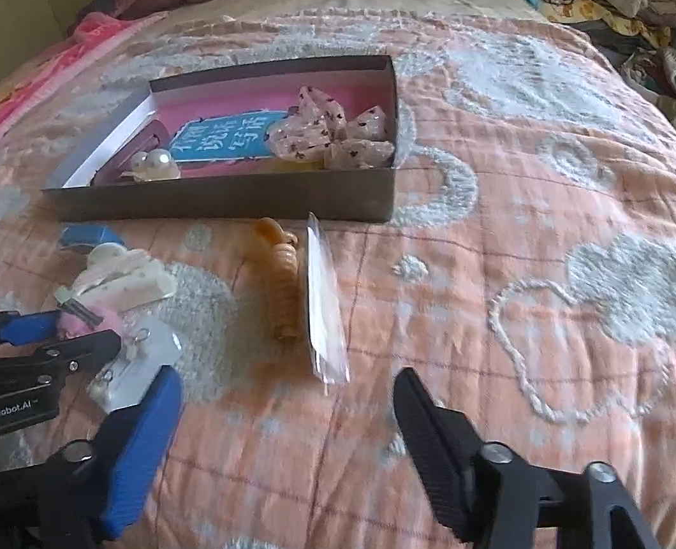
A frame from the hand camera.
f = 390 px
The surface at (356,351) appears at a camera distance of 0.20 m.
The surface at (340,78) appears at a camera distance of 0.39 m.
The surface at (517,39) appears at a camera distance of 0.53 m.
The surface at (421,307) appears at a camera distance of 0.21 m.
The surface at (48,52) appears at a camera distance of 1.09 m.
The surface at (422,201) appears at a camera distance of 0.26 m.
